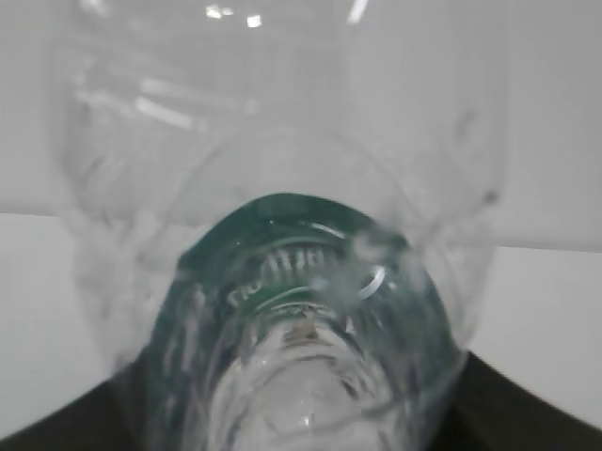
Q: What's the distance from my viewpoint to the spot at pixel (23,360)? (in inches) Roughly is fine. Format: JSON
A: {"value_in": 15}
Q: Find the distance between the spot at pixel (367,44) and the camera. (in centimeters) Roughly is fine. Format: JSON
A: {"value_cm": 40}
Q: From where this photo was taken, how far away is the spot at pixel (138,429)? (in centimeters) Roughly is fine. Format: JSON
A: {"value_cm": 6}
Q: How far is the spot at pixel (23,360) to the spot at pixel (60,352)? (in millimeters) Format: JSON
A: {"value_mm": 29}
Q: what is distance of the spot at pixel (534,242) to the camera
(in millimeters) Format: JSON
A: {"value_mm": 554}
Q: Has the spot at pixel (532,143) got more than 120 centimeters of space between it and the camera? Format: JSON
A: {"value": false}
